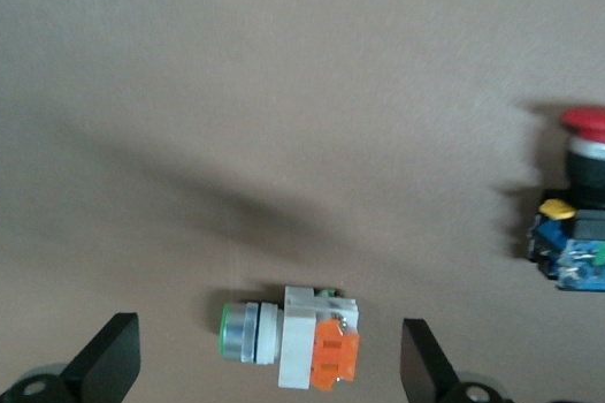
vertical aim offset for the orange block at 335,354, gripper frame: down: 2.0 cm
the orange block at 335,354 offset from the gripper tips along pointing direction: 3.1 cm
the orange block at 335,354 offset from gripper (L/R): right: 2.6 cm
